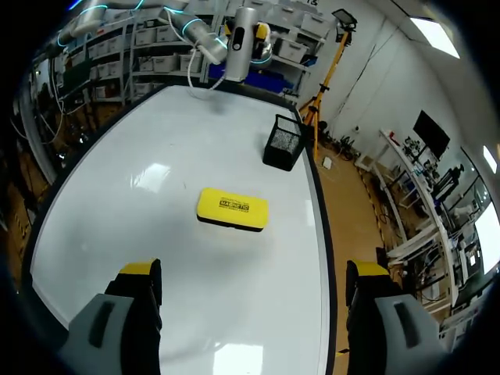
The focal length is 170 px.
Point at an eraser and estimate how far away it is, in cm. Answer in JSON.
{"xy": [232, 209], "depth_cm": 25.4}
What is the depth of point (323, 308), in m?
0.198
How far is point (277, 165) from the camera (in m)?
0.371
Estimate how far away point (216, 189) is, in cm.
27.1
